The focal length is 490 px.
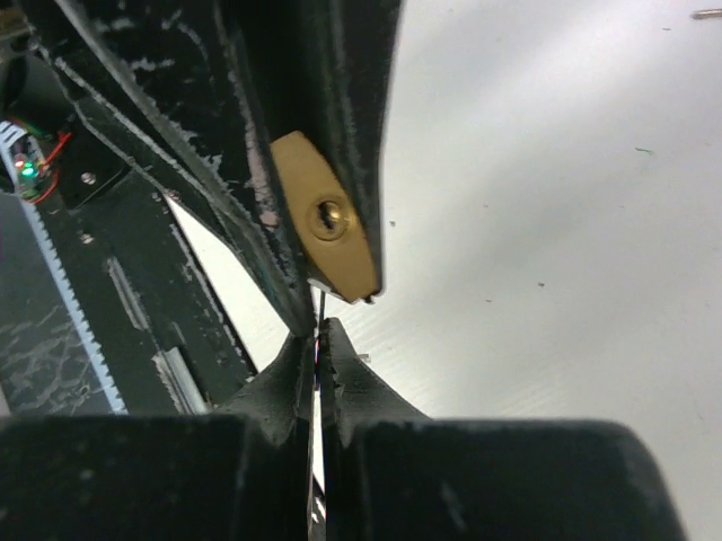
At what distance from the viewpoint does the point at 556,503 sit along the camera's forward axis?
1.25 inches

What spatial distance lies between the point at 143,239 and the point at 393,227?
0.213 meters

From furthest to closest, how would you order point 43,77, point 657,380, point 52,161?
point 52,161
point 43,77
point 657,380

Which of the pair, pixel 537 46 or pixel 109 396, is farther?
pixel 109 396

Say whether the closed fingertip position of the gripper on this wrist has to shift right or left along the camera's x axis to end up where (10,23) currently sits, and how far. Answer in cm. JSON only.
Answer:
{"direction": "left", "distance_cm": 5.9}

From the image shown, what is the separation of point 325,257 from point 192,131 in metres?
0.037

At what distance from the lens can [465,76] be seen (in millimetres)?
358

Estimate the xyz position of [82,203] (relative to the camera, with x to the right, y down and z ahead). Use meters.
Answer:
(-0.248, -0.060, 0.415)

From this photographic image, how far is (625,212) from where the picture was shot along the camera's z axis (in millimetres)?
326

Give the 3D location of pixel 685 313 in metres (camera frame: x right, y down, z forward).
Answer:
(0.198, 0.027, 0.313)

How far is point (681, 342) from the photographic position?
312 millimetres

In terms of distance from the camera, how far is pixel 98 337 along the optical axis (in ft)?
1.319

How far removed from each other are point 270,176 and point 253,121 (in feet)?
0.035

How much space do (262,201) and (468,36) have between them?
0.329m

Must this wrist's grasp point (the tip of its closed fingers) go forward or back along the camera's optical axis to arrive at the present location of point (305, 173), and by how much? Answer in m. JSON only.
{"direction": "back", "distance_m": 0.056}

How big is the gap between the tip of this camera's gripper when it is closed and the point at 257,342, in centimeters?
23.7

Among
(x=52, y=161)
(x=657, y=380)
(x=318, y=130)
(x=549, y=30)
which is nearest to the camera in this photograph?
(x=318, y=130)

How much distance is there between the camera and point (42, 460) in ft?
0.101

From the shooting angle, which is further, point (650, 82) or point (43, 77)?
point (43, 77)

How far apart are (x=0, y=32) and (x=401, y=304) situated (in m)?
0.286

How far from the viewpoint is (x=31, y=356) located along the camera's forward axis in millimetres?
416

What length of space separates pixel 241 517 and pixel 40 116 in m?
0.475

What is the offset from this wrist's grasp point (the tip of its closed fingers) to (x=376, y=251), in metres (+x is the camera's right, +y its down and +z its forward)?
(0.016, -0.021, -0.043)

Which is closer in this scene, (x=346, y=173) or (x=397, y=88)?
(x=346, y=173)

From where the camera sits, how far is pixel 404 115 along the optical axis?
36.5 centimetres

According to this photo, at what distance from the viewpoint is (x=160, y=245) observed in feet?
1.307

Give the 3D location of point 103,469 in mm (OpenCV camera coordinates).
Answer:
(-17, 13, 31)
